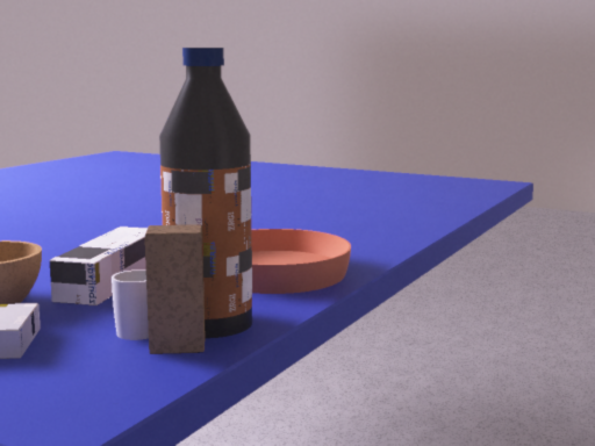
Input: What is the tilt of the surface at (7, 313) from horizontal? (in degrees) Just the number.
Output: 0
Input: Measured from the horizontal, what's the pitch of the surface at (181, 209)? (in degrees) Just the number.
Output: 90
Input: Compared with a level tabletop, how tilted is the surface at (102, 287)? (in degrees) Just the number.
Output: 90
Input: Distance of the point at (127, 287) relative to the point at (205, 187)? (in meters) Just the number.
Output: 0.09
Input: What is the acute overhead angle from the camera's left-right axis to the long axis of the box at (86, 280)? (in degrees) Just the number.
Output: 76
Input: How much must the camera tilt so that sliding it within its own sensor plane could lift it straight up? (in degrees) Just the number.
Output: 12
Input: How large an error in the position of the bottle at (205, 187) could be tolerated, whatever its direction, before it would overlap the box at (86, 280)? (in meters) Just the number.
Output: 0.07
